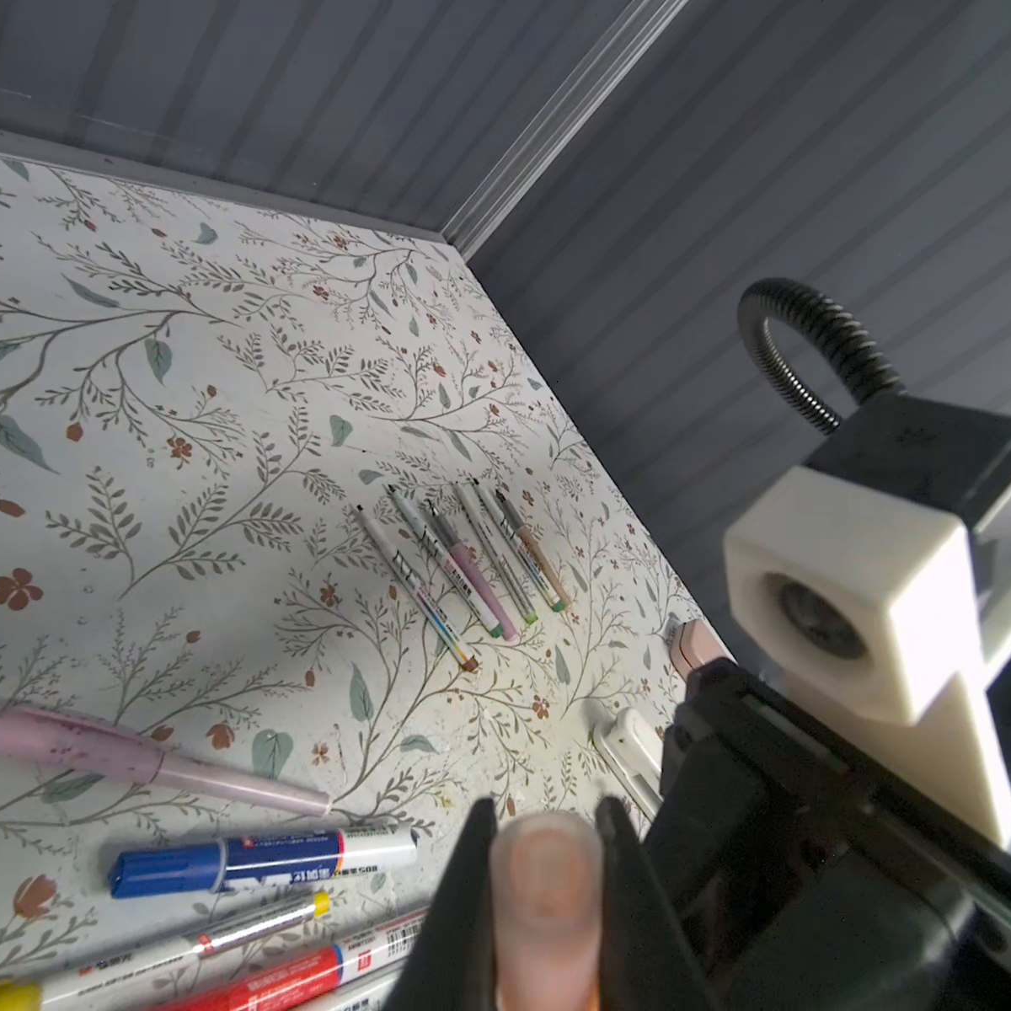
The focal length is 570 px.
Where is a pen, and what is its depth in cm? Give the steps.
Position in the image: (394, 559)
Edge pixels: (355, 505), (475, 669)
Apparent span = sqrt((475 - 355)^2 + (669 - 505)^2) = 203 px
Physical span ≈ 13.6 cm
Distance from the camera = focal length * physical span / apparent span = 570 * 13.6 / 203 = 38.2 cm
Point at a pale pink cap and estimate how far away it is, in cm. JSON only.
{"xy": [546, 858], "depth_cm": 7.7}
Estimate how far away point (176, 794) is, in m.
0.242
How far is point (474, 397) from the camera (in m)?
0.600
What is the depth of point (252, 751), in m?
0.271
